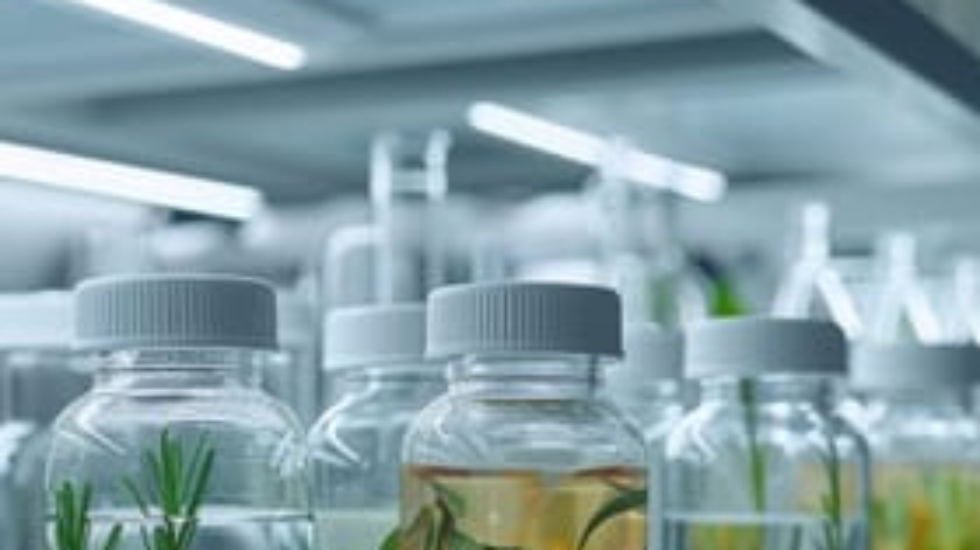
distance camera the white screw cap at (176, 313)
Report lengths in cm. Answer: Somewhere near 54.8 centimeters.
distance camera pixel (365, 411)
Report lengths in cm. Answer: Somewhere near 69.6 centimeters.
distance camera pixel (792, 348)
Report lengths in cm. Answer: Somewhere near 67.5 centimeters.
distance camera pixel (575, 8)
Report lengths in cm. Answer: Somewhere near 87.3 centimeters.
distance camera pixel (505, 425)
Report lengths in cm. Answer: Somewhere near 57.7 centimeters.
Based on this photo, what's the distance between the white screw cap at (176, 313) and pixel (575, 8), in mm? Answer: Approximately 361 millimeters.
